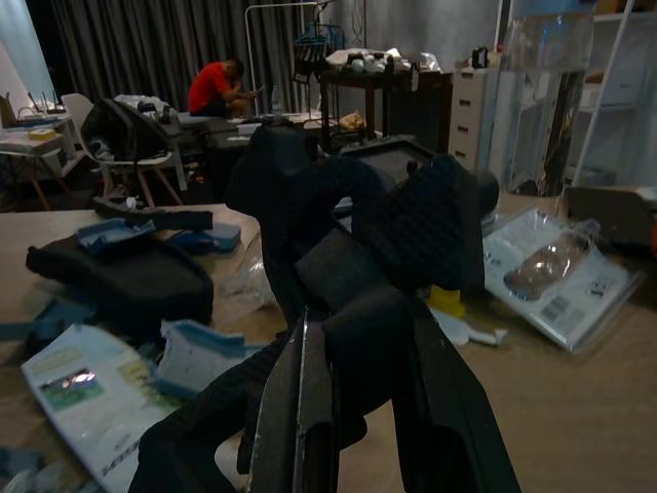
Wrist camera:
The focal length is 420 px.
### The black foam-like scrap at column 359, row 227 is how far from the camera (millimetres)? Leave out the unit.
102

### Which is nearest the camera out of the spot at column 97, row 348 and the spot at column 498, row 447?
spot at column 498, row 447

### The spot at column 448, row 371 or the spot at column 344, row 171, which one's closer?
spot at column 448, row 371

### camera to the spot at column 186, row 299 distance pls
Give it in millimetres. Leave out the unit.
288

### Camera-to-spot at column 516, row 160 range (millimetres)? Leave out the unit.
391

